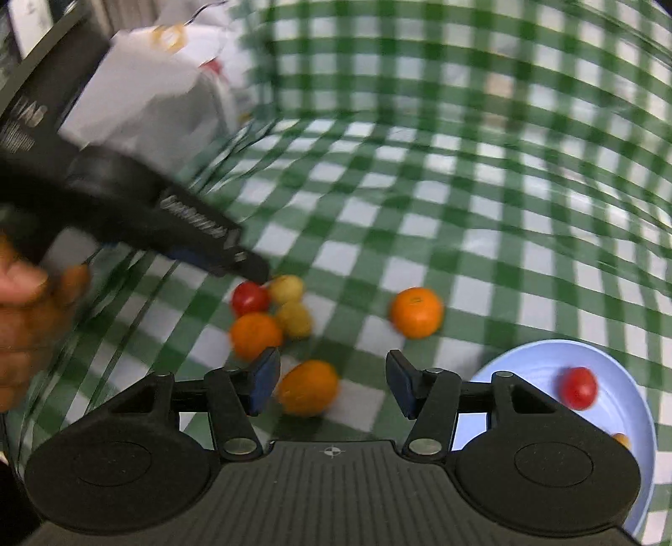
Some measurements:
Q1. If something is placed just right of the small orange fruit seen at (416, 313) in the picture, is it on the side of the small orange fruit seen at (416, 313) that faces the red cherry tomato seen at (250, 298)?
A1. No.

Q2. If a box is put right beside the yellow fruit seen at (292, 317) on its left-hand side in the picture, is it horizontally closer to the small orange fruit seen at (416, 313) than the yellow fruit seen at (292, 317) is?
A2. No.

